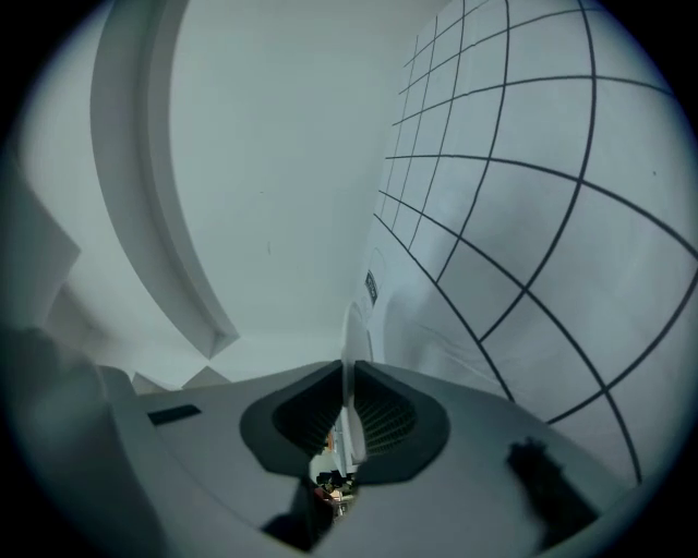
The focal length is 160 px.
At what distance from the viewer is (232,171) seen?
0.31 m

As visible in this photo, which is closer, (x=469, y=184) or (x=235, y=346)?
(x=469, y=184)

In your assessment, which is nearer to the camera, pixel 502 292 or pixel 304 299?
pixel 502 292

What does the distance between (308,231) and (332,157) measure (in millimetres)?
202

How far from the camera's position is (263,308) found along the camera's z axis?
62.2cm

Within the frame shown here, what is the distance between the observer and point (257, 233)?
1.392 feet

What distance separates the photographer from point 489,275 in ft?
0.33

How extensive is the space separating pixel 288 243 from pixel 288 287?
6.92 inches

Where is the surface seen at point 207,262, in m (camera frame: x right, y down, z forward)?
(-0.478, -0.047, 0.449)

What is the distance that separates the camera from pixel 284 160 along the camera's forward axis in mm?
321

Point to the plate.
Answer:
[351, 338]

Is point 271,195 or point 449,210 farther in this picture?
point 271,195

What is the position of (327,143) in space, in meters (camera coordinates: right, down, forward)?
(-0.053, -0.298, 0.310)

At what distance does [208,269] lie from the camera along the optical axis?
46.9cm

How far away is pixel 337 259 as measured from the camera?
0.52 metres

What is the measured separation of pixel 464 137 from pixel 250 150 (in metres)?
0.41

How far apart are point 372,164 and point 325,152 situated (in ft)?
0.37

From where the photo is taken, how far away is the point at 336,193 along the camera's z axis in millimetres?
388
